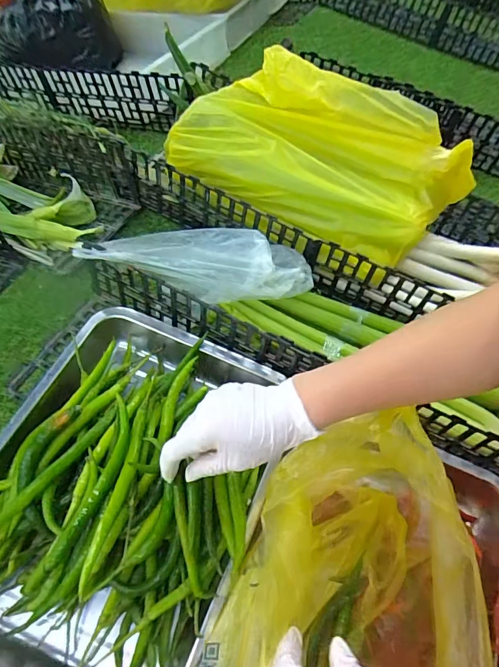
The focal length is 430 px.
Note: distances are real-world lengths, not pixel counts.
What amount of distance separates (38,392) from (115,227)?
309 millimetres

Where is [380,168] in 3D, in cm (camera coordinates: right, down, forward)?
(19.6, -24.5, 64.3)

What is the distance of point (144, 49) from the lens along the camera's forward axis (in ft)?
3.805

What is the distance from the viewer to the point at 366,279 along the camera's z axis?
0.642 metres

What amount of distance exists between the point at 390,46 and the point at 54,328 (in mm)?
1243

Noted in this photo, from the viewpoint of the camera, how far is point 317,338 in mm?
596

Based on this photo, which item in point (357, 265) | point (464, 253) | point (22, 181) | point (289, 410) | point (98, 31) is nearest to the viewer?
point (289, 410)

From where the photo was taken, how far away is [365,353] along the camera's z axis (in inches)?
14.61

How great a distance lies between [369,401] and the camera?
36.7 centimetres

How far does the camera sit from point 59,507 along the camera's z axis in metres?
0.412

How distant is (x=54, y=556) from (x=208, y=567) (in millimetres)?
142

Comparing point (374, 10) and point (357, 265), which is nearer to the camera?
point (357, 265)

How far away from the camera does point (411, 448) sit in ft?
1.449

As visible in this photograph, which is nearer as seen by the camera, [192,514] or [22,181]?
[192,514]

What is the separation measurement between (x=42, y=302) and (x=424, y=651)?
0.623 meters

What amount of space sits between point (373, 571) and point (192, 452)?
0.775ft

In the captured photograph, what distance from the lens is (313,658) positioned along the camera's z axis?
1.227 ft

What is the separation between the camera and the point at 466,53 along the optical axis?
1.268 metres

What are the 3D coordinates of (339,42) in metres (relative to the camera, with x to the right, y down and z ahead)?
(0.258, -0.828, 1.243)

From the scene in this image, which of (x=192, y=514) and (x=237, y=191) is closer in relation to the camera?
(x=192, y=514)

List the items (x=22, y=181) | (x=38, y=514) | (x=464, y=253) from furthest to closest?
(x=22, y=181) > (x=464, y=253) > (x=38, y=514)

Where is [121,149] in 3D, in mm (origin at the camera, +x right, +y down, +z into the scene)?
(-193, -276, 660)

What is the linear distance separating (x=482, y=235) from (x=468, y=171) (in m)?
0.169
